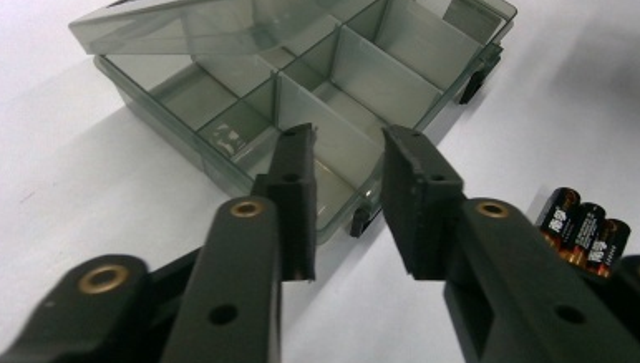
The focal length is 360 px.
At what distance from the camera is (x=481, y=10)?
22.5 centimetres

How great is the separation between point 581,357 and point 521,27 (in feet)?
1.008

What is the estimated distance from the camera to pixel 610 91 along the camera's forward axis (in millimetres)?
261

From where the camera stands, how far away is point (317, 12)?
0.630ft

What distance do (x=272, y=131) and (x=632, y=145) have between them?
24.2 centimetres

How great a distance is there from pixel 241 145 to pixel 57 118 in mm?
94

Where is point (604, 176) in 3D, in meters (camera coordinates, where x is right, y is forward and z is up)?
(0.179, 0.220, 0.003)

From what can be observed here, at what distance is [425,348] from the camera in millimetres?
156

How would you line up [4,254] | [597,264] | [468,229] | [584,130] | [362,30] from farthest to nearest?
1. [584,130]
2. [362,30]
3. [597,264]
4. [4,254]
5. [468,229]

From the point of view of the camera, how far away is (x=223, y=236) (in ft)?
0.233

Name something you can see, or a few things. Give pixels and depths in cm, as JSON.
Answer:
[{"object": "white table", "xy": [77, 219], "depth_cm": 16.2}, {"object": "box", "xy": [307, 96], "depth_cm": 16.2}]

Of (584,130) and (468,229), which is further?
(584,130)

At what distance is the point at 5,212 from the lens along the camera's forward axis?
0.522 ft

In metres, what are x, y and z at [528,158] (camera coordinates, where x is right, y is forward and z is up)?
(0.128, 0.218, 0.014)

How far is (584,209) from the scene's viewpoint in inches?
7.37

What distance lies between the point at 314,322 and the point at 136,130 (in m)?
0.132

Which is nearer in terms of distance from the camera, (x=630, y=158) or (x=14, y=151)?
(x=14, y=151)

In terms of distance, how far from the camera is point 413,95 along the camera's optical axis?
0.605ft
